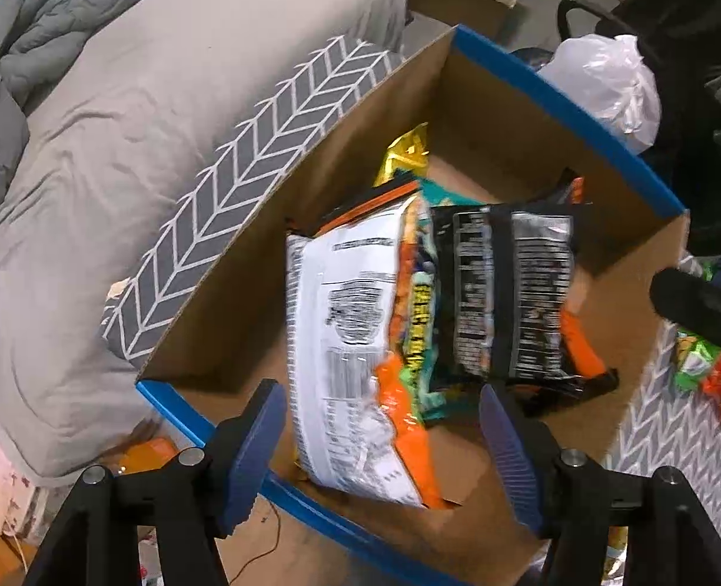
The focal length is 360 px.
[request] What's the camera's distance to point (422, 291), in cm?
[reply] 19.2 cm
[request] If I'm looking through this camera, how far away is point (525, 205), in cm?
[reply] 16.6 cm
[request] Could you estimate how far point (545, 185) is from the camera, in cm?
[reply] 27.6 cm
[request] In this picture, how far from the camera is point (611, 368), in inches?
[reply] 6.8 in
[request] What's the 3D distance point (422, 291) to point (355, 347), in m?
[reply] 0.066 m
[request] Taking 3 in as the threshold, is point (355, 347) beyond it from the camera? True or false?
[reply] true
